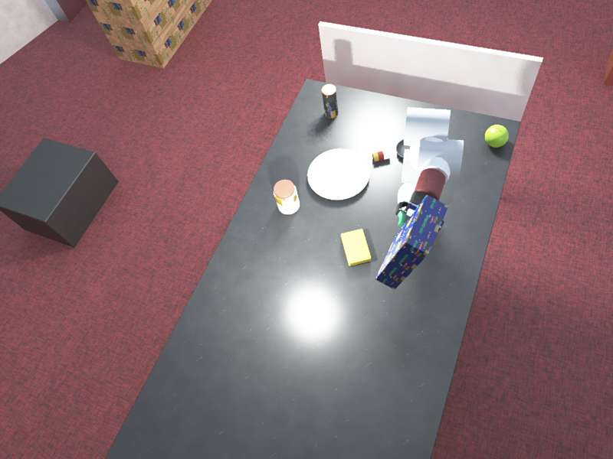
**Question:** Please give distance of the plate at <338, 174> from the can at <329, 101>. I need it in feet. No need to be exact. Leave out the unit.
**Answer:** 1

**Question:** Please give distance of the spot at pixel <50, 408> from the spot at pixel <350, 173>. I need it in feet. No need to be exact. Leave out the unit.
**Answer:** 6

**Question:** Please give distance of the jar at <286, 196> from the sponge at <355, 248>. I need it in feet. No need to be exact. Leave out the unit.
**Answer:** 1

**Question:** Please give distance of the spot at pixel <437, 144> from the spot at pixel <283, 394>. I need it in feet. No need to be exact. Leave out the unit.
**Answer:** 3

